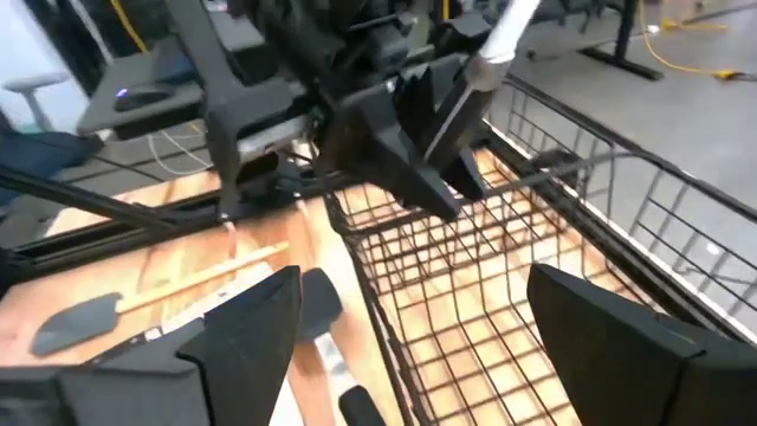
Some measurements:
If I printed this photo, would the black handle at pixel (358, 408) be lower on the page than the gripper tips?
Yes

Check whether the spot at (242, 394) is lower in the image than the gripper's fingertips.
Yes

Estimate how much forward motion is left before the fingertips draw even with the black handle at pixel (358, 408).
6 inches

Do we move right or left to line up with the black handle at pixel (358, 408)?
Left

